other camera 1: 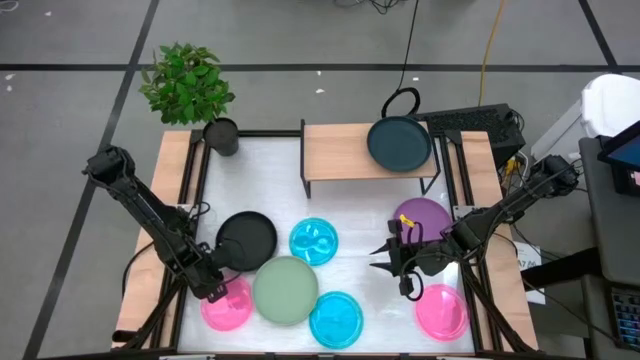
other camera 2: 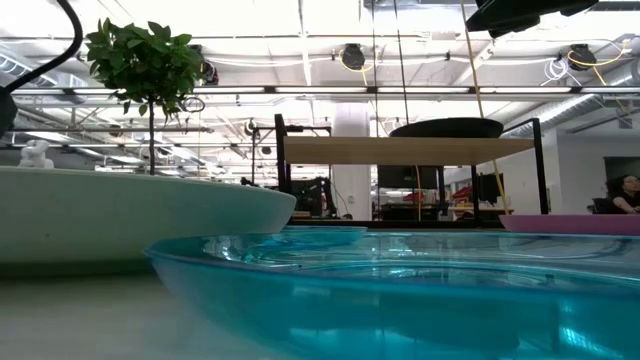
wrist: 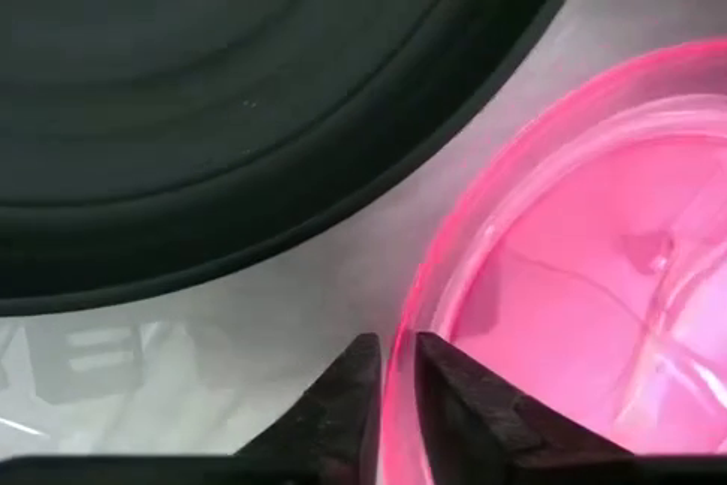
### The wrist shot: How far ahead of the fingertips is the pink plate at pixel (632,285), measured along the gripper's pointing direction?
about 18 mm

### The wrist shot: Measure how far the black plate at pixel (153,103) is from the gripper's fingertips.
about 72 mm

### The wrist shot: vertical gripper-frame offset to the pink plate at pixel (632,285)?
up 11 mm

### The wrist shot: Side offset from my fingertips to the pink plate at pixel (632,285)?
right 62 mm

